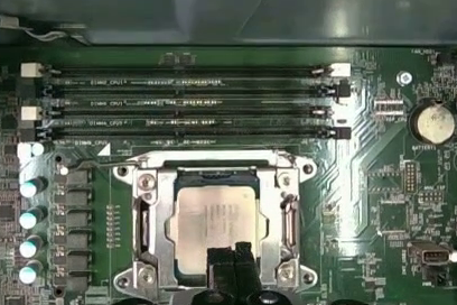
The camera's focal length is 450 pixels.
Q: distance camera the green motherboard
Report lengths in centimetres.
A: 23.0 centimeters, roughly.
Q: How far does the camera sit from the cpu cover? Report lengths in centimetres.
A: It's 22.1 centimeters away.
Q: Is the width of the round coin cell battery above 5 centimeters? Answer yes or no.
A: No.
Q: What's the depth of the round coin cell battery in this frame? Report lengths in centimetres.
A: The round coin cell battery sits about 22.7 centimeters away.
